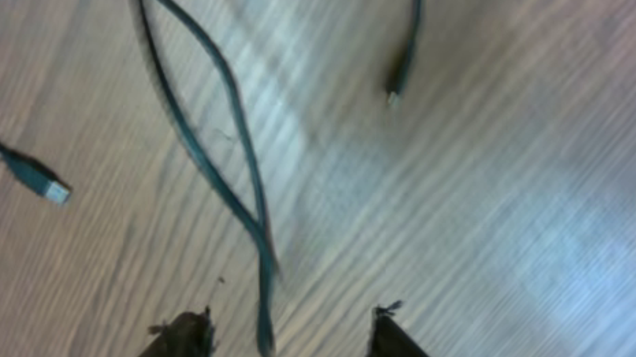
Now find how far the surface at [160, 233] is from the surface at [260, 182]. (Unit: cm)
My estimate is 7.7cm.

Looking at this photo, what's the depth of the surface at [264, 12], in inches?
9.5in from the camera.

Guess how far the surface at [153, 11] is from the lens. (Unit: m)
0.245m.

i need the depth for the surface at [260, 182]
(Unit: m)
About 0.270m.

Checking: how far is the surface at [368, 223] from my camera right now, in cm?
27.3cm, roughly.

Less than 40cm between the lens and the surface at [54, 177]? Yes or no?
Yes

